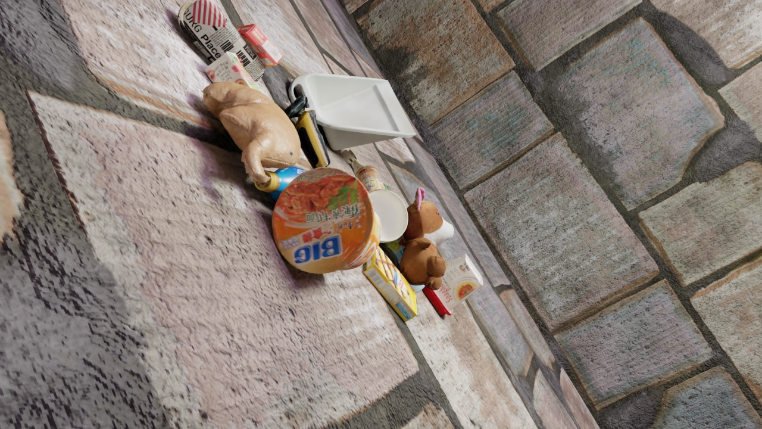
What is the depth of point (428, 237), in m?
1.108
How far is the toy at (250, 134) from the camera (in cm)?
78.4
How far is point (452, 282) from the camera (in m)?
1.276
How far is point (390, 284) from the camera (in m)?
1.049
